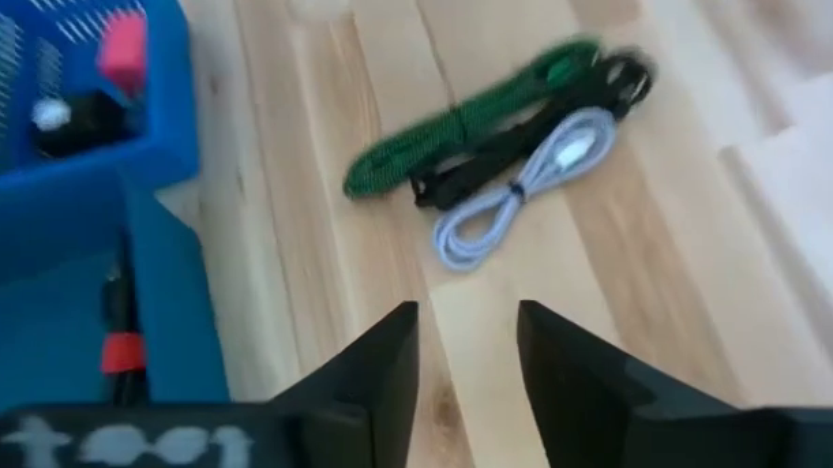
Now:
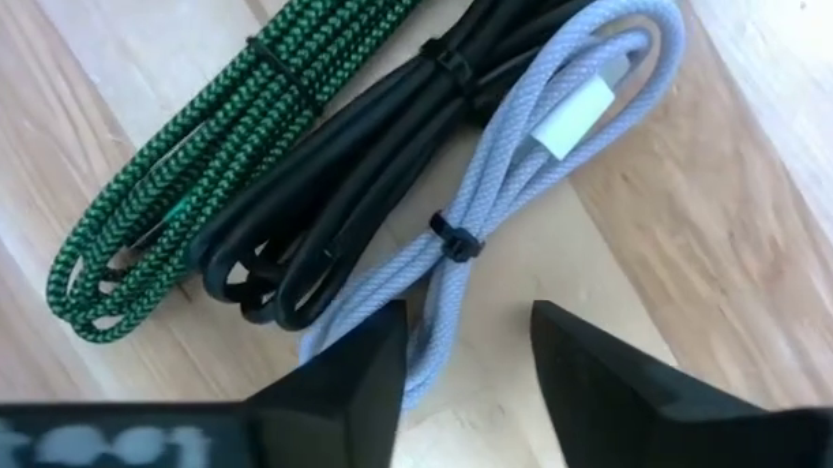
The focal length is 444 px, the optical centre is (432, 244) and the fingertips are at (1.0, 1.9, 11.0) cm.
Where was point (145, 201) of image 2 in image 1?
[385, 154]
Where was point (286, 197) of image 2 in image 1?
[448, 164]
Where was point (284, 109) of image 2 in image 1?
[454, 135]
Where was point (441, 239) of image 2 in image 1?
[510, 188]
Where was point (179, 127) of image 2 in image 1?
[407, 131]
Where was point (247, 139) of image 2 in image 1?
[434, 142]
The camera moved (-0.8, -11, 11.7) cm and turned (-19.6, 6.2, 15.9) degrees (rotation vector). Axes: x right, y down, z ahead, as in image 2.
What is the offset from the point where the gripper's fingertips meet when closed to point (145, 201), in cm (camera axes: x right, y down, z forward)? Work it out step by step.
Match in image 1: (385, 154)
Lens distortion: small
Without the rotation = (385, 154) rotated by (19.6, -6.2, -15.9) degrees = (276, 2)
Shift in y = 2 − 201 = -199 px
Pixels from centre = 2 − 244 = -242 px
Depth = (focal length × move down − pixels from centre × move ahead) / shift = (444 × (-11) − (-242) × 11.7) / (-199) = (-4884 − (-2831.4)) / (-199) = -2052.6 / (-199) = 10.3 cm
Right of the camera = (x − centre x) × depth / focal length = (145 − 432) × 10.3 / 444 = -6.7 cm
Down from the camera = (y − centre y) × depth / focal length = (201 − 244) × 10.3 / 444 = -1.0 cm
Offset = (right, down, depth) − fingertips = (-6.7, -1.0, 10.3) − (1.0, 1.9, 11.0) = (-7.7, -2.9, -0.7) cm
Is that point where the fingertips would close? no
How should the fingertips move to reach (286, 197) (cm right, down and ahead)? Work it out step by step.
Match in image 1: (448, 164)
Lens distortion: small
Without the rotation = (448, 164) rotated by (19.6, -6.2, -15.9) degrees = (350, -4)
Shift in y = -4 − 197 = -201 px
Pixels from centre = -4 − 244 = -248 px
Depth = (focal length × move down − pixels from centre × move ahead) / shift = (444 × (-11) − (-248) × 11.7) / (-201) = (-4884 − (-2901.6)) / (-201) = -1982.4 / (-201) = 9.9 cm
Right of the camera = (x − centre x) × depth / focal length = (286 − 432) × 9.9 / 444 = -3.3 cm
Down from the camera = (y − centre y) × depth / focal length = (197 − 244) × 9.9 / 444 = -1.0 cm
Offset = (right, down, depth) − fingertips = (-3.3, -1.0, 9.9) − (1.0, 1.9, 11.0) = (-4.3, -2.9, -1.1) cm
Is that point where the fingertips would close? no
